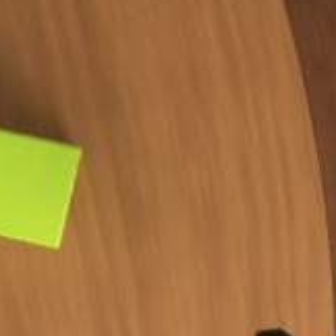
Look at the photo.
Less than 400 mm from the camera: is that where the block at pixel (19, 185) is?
Yes
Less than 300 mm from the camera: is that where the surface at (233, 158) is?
Yes
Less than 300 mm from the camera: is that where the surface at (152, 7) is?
Yes
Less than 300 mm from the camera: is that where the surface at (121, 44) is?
Yes
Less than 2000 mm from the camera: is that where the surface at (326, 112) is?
Yes
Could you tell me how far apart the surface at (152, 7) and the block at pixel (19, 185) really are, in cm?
Estimated: 9.2 cm.
